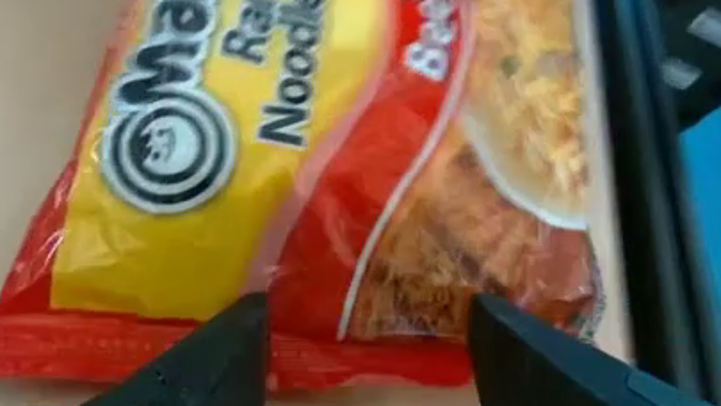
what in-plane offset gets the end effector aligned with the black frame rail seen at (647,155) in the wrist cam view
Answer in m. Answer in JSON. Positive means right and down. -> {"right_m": 0.099, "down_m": -0.009}
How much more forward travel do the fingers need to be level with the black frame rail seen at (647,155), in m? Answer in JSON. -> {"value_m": 0.087}
